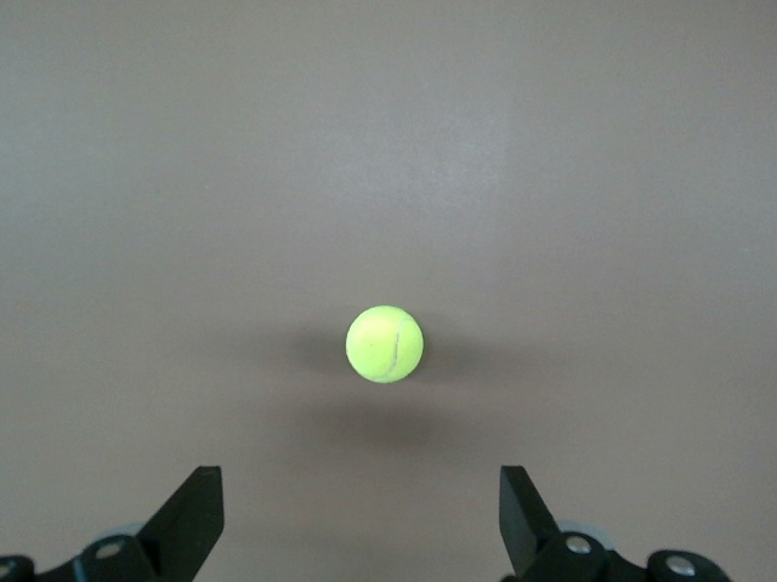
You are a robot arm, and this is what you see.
The real width of the ball near [385, 343] is roughly 2.6 inches.
The ball near [385, 343] appears at a camera distance of 15.1 inches.
